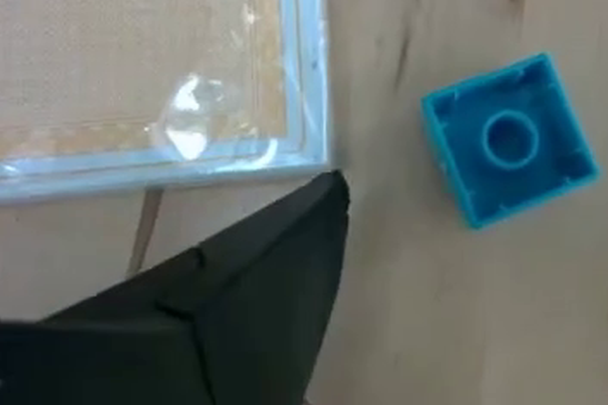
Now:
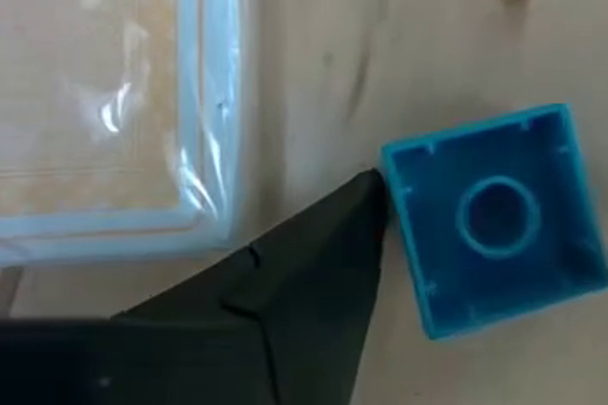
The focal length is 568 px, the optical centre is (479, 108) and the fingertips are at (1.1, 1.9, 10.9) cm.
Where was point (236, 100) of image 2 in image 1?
[324, 61]
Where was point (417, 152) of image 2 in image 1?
[447, 99]
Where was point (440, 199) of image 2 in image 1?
[467, 130]
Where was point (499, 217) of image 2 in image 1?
[511, 140]
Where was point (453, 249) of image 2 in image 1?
[481, 165]
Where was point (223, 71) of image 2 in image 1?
[314, 41]
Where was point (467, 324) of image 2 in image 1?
[499, 214]
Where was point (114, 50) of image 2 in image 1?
[237, 29]
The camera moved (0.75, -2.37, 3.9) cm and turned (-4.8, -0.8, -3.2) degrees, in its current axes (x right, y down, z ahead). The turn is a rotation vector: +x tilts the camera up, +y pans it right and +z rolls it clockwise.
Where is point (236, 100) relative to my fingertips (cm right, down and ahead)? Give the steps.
Match in image 1: (324, 61)
Lens distortion: small
Corrected for the turn = (324, 61) rotated by (4.8, 0.8, 3.2) degrees = (335, 4)
Shift in x = 335 - 236 = 99 px
Pixels from centre = 335 - 479 = -144 px
Depth = (focal length × move right - pixels from centre × move ahead) / shift = (568 × 0.75 - (-144) × 3.9) / 99 = (426 - (-561.6)) / 99 = 987.6 / 99 = 10.0 cm
Right of the camera = (x - centre x) × depth / focal length = (236 - 479) × 10.0 / 568 = -4.3 cm
Down from the camera = (y - centre y) × depth / focal length = (100 - 108) × 10.0 / 568 = -0.1 cm
Offset = (right, down, depth) - fingertips = (-4.3, -0.1, 10.0) - (1.1, 1.9, 10.9) = (-5.4, -2.0, -0.9) cm
Is that point where the fingertips would close? no
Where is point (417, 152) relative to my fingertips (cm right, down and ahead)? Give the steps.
Match in image 1: (447, 99)
Lens distortion: small
Corrected for the turn = (447, 99) rotated by (4.8, 0.8, 3.2) degrees = (457, 50)
Shift in y = 50 - 152 = -102 px
Pixels from centre = 50 - 108 = -58 px
Depth = (focal length × move down - pixels from centre × move ahead) / shift = (568 × (-2.37) - (-58) × 3.9) / (-102) = (-1346.16 - (-226.2)) / (-102) = -1119.96 / (-102) = 11.0 cm
Right of the camera = (x - centre x) × depth / focal length = (417 - 479) × 11.0 / 568 = -1.2 cm
Down from the camera = (y - centre y) × depth / focal length = (152 - 108) × 11.0 / 568 = 0.9 cm
Offset = (right, down, depth) - fingertips = (-1.2, 0.9, 11.0) - (1.1, 1.9, 10.9) = (-2.3, -1.0, 0.1) cm
Is that point where the fingertips would close? maybe
